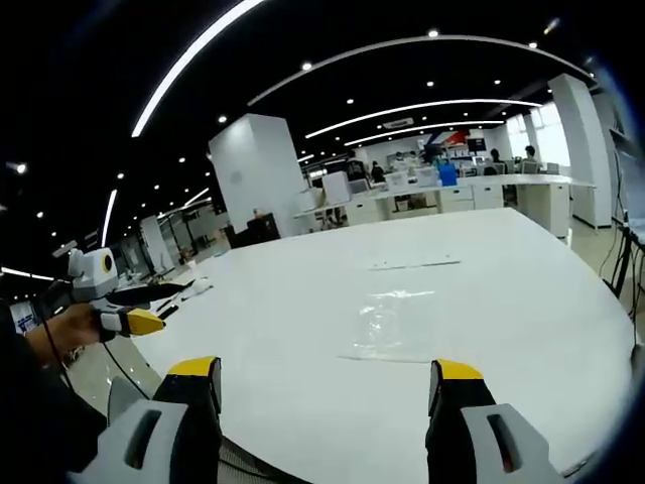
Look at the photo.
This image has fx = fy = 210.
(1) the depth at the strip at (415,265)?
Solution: 0.60 m
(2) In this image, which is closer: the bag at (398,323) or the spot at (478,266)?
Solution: the bag at (398,323)
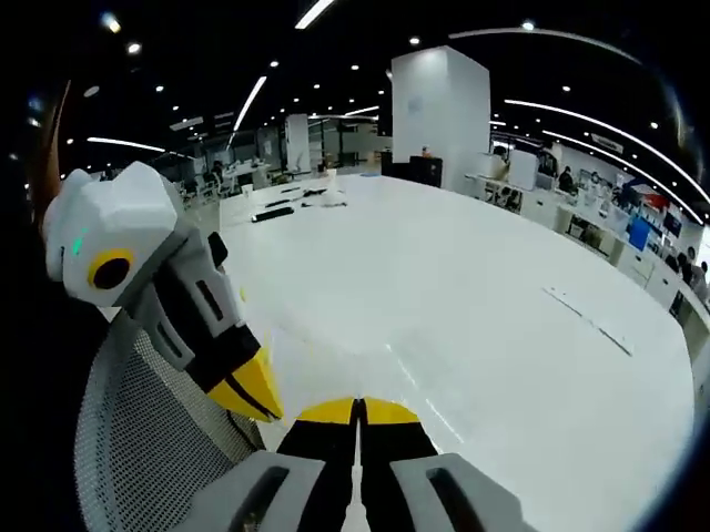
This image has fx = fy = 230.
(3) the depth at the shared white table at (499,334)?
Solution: 0.32 m
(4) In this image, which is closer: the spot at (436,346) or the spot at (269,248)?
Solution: the spot at (436,346)
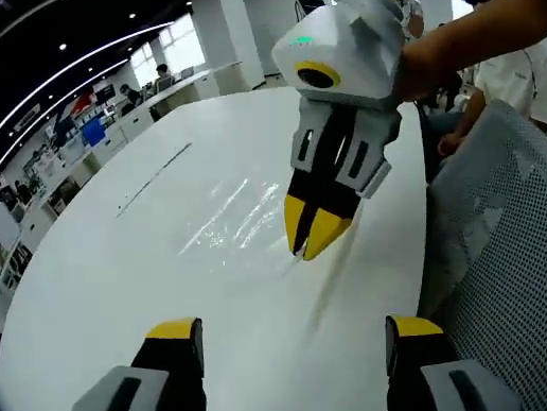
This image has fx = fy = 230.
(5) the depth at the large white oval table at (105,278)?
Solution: 0.30 m
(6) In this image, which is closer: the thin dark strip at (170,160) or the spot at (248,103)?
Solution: the thin dark strip at (170,160)
